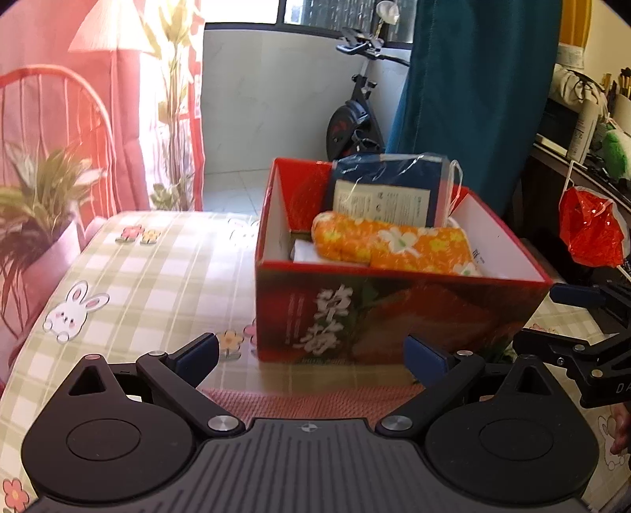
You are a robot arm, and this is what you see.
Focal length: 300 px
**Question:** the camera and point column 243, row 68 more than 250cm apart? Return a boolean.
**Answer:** False

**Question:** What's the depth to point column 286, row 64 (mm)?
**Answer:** 1546mm

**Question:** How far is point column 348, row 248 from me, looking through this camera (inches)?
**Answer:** 11.4in

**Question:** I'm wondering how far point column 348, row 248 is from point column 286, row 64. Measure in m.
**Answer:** 1.788m

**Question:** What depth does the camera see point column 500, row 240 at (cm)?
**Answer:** 32.5cm

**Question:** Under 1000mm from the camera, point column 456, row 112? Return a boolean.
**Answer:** True

